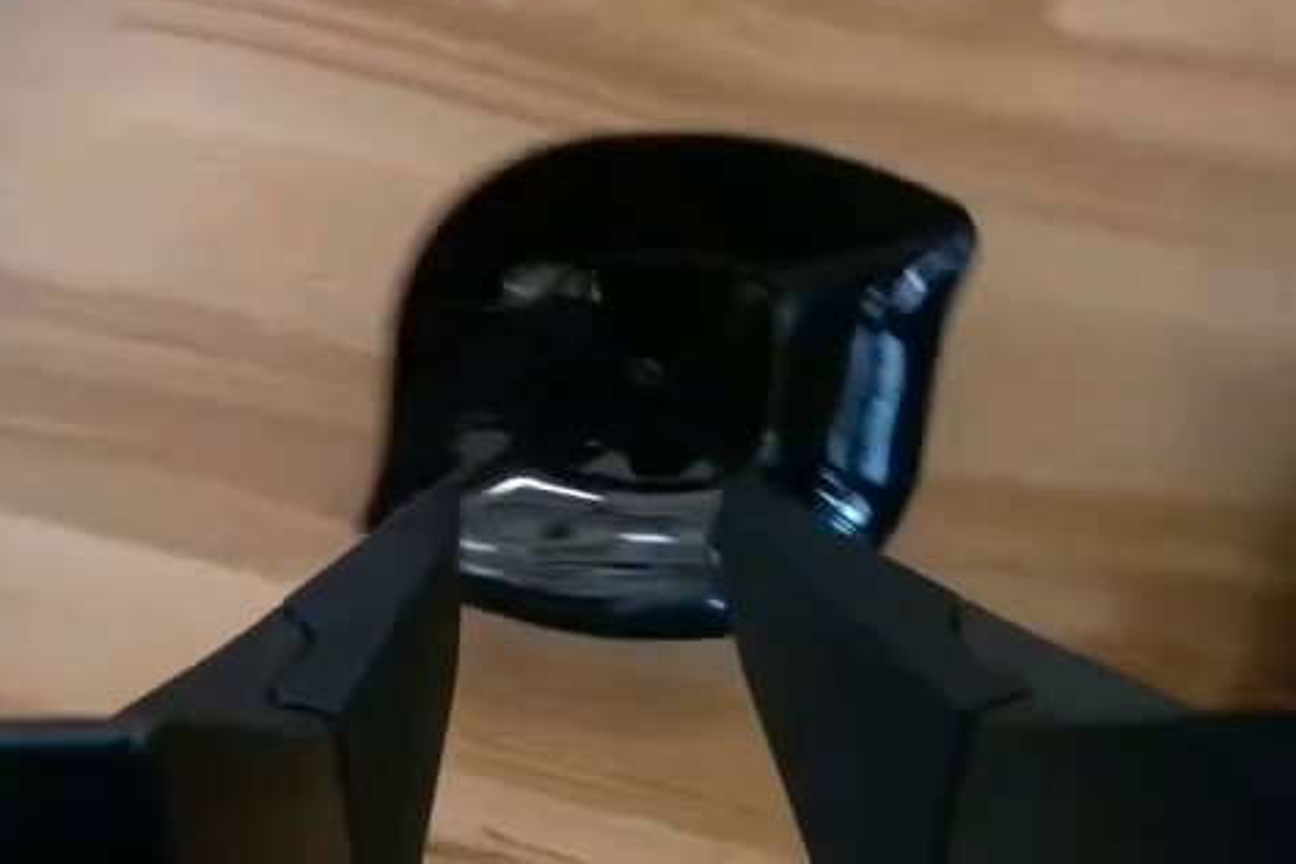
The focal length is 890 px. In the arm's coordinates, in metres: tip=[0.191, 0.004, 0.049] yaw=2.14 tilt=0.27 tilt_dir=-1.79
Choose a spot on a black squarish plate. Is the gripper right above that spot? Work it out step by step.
Black squarish plate: pixel (683, 345)
Where the gripper would land: (635, 427)
Error right in the picture ≈ 0.008 m
Error up in the picture ≈ 0.015 m
Picture right, in the arm's axes = (cos(yaw), sin(yaw)) = (cos(2.14), sin(2.14)) = (-0.539, 0.842)
Picture up, in the arm's axes = (-sin(yaw), cos(yaw)) = (-0.842, -0.539)
Move = error right × picture right + error up × picture up = 0.008 × (-0.539, 0.842) + 0.015 × (-0.842, -0.539) = (-0.017, -0.001) m
Goal = tip + move = (0.191, 0.004) + (-0.017, -0.001) = (0.174, 0.003) m
Length of the move = √((-0.017)² + (-0.001)²) = 0.017 m
Lined up (within 0.02 m)? 0.017 < 0.02, so yes
